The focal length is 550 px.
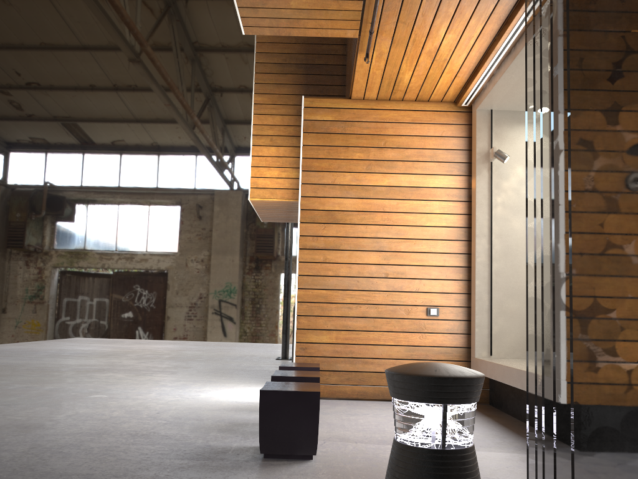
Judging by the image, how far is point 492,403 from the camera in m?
5.33

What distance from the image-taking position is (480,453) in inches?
135

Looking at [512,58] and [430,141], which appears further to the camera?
[430,141]

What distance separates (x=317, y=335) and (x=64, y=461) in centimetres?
289

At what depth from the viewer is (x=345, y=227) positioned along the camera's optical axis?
220 inches

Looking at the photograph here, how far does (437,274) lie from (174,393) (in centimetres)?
290

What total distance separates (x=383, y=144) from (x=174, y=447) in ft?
12.0

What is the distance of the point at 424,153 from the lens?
566 centimetres

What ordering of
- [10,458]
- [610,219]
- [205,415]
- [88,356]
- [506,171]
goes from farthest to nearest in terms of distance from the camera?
[88,356], [506,171], [205,415], [10,458], [610,219]

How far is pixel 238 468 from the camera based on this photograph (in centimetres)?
293

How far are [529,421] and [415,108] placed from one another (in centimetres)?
491

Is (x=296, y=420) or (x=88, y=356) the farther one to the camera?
(x=88, y=356)

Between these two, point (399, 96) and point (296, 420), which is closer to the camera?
point (296, 420)

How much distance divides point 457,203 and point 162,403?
11.3 ft

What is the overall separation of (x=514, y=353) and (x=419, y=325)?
36.8 inches

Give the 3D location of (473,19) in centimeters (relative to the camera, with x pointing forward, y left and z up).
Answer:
(413, -115, 185)

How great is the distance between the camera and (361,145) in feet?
18.6

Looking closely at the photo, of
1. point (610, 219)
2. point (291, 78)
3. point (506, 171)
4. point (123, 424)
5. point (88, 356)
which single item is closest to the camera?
point (610, 219)

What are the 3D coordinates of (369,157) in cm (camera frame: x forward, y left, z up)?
(566, -52, 112)

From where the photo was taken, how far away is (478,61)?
4.80 meters

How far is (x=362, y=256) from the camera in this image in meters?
5.56

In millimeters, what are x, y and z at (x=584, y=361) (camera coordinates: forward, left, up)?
(1037, -499, -177)

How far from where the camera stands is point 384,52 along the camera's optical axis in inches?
184
